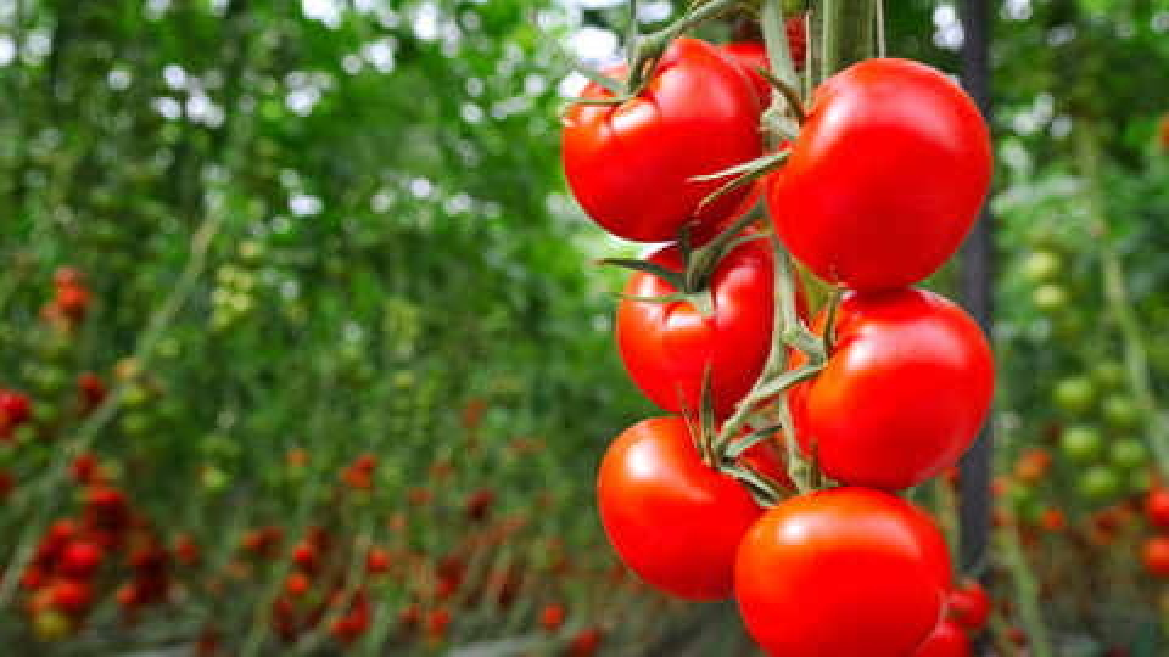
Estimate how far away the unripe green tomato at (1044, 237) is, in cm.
105.5
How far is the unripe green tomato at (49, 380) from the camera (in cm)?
106.5
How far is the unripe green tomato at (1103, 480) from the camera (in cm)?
102.0
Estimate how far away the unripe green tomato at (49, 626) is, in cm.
103.0
